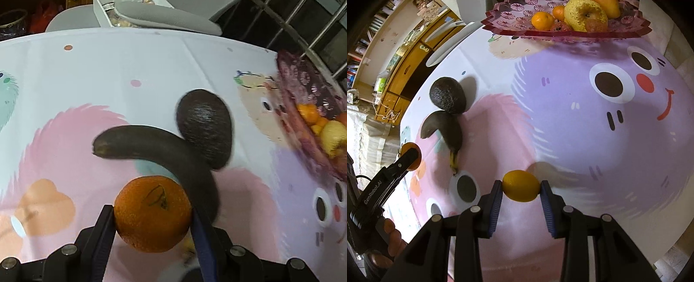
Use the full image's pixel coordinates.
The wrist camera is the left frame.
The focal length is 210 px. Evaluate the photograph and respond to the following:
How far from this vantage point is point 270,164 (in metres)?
0.26

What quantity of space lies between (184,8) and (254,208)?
1.943ft

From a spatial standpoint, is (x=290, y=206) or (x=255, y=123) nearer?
(x=290, y=206)

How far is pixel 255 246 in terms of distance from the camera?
195 millimetres

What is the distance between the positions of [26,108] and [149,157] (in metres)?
0.14

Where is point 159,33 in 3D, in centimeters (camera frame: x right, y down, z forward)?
(-2.0, -18.3, 32.2)

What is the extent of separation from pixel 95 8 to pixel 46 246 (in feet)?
2.37

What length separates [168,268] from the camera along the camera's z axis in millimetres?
158

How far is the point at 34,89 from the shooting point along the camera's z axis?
7.67 inches

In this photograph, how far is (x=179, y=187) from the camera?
11.3 centimetres

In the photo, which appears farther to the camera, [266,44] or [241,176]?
[266,44]

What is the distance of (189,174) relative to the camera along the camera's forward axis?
181 mm

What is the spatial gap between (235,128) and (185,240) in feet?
0.52

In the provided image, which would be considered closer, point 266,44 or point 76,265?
point 76,265

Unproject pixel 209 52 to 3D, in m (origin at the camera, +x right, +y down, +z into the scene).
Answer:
(0.066, -0.157, 0.342)

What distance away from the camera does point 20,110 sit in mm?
178

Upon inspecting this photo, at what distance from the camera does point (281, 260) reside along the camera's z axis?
198mm
